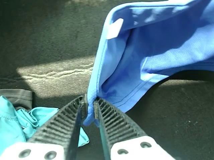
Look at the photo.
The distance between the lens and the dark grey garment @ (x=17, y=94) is 28.9 centimeters.
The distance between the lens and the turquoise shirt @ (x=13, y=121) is 26.6 centimeters.
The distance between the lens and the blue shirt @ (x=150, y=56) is 21.5 centimeters.
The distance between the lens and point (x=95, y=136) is 28.9 centimeters.
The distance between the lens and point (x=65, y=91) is 28.8 centimeters.
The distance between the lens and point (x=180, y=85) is 26.9 centimeters.
